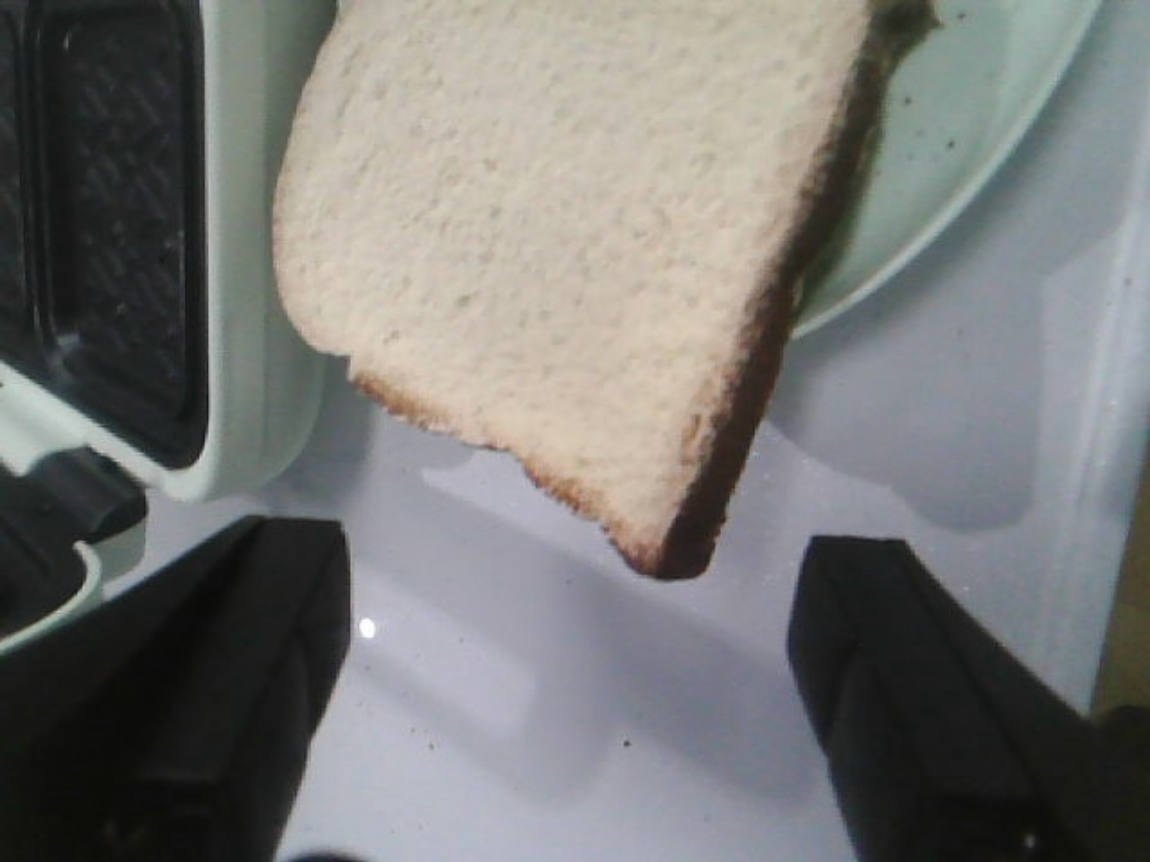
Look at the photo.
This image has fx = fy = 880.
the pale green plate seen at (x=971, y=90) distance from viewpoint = 0.15 meters.
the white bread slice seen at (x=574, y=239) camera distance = 0.17 meters.
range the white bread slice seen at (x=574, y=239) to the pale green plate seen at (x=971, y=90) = 0.07 meters.
